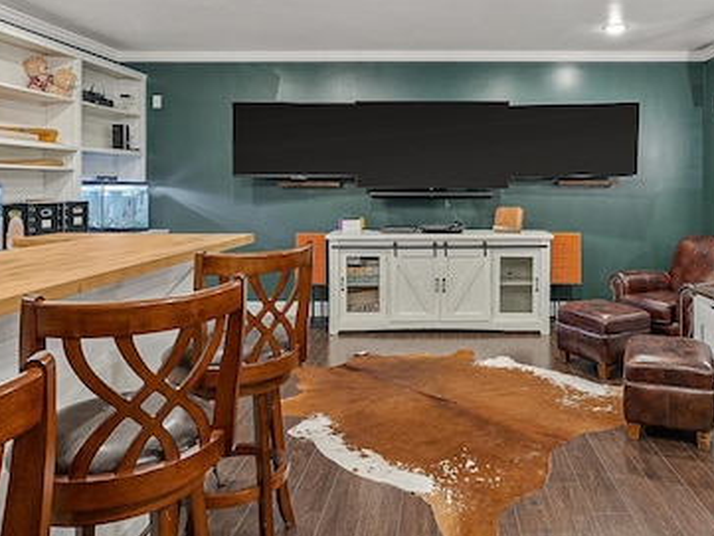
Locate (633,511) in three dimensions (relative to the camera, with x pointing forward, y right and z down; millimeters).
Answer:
(2481, 1115, 970)

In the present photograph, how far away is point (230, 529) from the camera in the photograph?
252 centimetres

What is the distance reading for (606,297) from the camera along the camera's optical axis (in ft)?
19.5

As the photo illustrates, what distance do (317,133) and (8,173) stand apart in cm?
250

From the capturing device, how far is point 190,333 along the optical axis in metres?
1.36

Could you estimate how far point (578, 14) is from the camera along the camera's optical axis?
14.6 feet

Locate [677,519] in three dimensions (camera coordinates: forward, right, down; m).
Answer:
(2.40, 1.25, 0.98)

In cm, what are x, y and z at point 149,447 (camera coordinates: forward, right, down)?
(142, -43, 37)

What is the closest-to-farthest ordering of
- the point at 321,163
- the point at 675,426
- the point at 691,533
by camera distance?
1. the point at 691,533
2. the point at 675,426
3. the point at 321,163

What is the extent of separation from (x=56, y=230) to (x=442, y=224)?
3266 mm

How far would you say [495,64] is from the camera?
5817 millimetres

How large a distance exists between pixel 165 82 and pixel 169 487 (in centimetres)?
563

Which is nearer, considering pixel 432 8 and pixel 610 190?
pixel 432 8

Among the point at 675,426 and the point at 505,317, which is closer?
the point at 675,426

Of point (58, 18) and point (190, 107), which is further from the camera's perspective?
point (190, 107)

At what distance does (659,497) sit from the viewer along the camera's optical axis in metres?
2.58

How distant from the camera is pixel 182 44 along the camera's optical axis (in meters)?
5.85

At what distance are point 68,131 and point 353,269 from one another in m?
2.60

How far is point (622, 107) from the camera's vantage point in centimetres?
556

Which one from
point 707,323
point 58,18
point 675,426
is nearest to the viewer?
point 675,426

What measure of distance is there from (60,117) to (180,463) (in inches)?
188

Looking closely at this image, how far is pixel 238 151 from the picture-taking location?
6036 mm

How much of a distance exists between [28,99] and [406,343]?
359 centimetres
